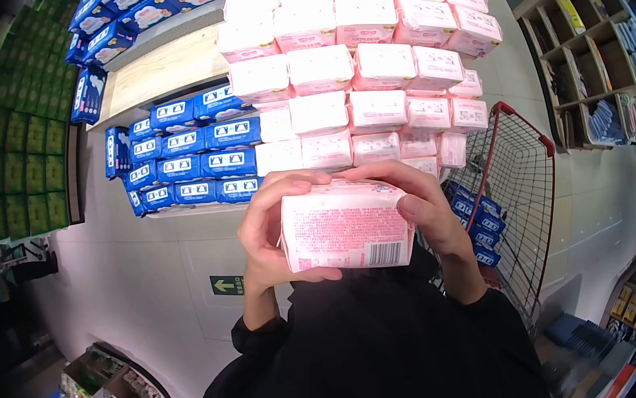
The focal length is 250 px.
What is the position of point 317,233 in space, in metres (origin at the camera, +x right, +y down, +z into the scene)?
(-0.001, 0.026, 0.186)

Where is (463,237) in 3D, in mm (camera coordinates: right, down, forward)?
(152, 40, 223)

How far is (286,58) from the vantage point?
14.52 inches

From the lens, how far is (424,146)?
0.542 metres

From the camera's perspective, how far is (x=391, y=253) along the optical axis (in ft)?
0.611

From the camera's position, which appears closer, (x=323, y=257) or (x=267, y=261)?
(x=323, y=257)

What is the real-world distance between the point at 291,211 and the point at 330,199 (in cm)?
3.0

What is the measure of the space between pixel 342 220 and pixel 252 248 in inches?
3.29

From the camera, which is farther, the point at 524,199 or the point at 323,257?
the point at 524,199

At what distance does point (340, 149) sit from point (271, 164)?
0.498ft

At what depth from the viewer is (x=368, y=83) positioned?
0.389 metres

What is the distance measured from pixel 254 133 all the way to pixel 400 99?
0.314 meters

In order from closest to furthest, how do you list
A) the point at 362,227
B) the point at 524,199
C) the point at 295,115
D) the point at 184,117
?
the point at 362,227 → the point at 295,115 → the point at 184,117 → the point at 524,199

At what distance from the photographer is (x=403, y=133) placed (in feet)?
1.751

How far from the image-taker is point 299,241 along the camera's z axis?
0.613 feet

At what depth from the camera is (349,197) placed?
0.181 metres

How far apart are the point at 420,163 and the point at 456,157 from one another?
0.312ft

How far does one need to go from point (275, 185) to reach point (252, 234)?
0.050 meters

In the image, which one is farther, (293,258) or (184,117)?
(184,117)

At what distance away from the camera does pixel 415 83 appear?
0.397 m

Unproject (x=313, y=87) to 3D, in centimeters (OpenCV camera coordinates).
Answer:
(-0.9, -19.2, 39.5)

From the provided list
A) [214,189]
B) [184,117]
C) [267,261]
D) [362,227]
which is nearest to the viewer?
[362,227]

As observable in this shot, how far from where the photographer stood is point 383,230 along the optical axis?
0.183 metres
